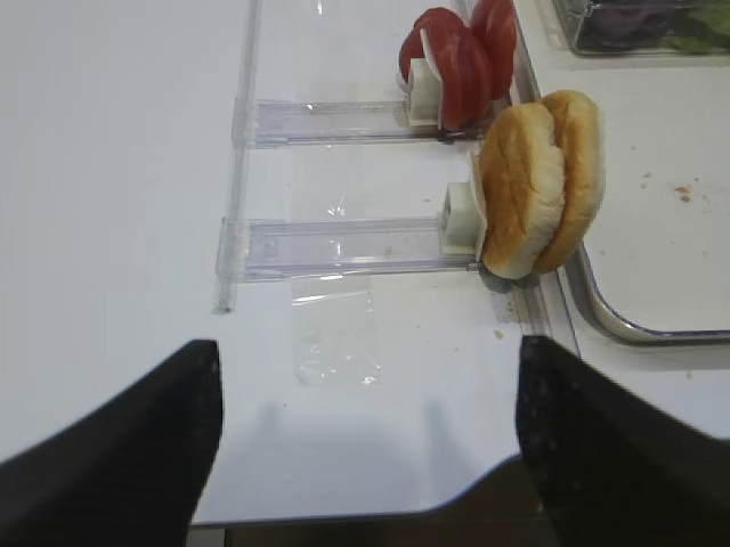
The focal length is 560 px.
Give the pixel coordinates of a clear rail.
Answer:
(342, 245)

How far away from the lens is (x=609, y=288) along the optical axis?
0.310 m

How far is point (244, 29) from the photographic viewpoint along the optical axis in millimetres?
432

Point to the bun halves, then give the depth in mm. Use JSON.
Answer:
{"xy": [536, 182], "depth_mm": 249}

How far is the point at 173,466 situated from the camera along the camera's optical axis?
9.5 centimetres

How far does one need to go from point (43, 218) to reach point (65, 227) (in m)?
0.016

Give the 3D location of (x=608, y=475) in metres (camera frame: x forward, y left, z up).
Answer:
(0.080, -0.035, -0.033)

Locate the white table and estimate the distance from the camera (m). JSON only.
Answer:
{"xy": [114, 171], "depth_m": 0.353}

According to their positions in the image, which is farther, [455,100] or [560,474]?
[455,100]

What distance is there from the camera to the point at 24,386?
0.911ft

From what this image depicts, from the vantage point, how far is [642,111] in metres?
0.384

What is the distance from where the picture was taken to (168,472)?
0.304ft

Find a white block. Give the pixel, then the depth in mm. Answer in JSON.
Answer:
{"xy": [459, 217], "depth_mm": 294}

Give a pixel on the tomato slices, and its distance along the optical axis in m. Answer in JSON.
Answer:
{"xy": [461, 51], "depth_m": 0.332}

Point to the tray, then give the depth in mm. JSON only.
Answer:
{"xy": [606, 312], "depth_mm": 289}

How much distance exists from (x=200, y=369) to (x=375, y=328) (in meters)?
0.196

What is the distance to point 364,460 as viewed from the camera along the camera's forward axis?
26.1 cm

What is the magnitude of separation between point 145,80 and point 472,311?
0.280m

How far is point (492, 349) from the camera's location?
11.50 inches

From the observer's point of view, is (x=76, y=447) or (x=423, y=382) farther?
(x=423, y=382)

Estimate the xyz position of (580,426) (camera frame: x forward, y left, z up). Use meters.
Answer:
(0.090, -0.034, -0.029)

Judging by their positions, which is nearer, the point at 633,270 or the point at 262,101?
the point at 633,270

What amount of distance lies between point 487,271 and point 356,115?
14.5 cm
